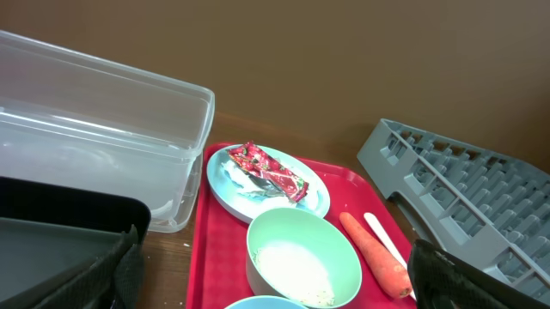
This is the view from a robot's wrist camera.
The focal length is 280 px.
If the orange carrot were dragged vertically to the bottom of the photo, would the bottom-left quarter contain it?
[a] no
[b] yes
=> a
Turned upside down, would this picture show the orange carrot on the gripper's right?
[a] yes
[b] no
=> b
